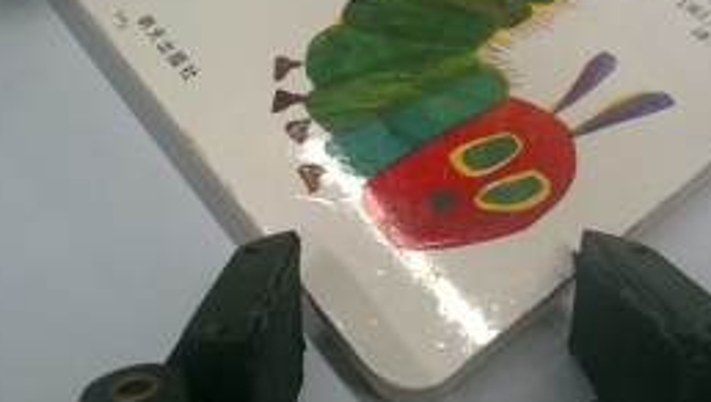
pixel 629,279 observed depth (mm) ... 76
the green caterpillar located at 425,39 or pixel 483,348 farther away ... green caterpillar located at 425,39
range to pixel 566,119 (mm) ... 111
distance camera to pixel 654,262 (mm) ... 80
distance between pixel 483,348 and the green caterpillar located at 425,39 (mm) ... 70
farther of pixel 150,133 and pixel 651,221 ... pixel 150,133
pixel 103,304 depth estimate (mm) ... 119
